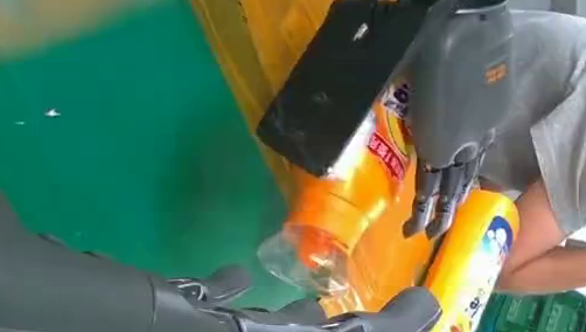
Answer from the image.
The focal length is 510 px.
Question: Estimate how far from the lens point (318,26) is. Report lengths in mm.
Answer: 378 mm

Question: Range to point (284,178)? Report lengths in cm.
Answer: 37.4 cm

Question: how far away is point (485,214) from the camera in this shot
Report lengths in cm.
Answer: 56.8 cm

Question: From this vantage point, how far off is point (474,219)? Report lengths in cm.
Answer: 56.4 cm

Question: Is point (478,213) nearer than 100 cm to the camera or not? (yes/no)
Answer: yes

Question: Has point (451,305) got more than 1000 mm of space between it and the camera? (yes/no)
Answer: no

